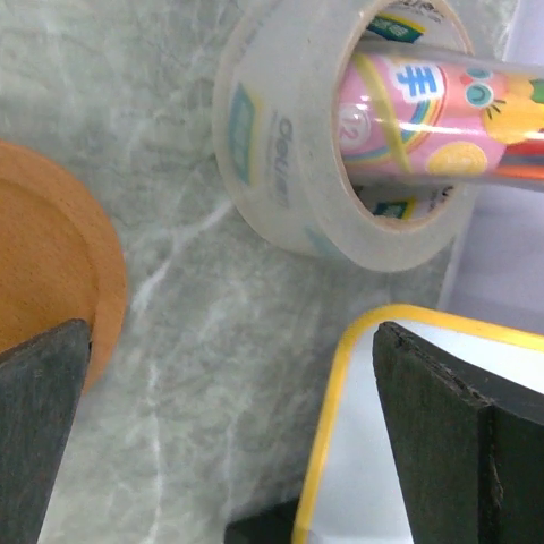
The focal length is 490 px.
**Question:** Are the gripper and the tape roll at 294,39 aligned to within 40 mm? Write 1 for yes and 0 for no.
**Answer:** 0

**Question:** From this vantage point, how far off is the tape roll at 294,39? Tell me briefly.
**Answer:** 150 mm from the camera.

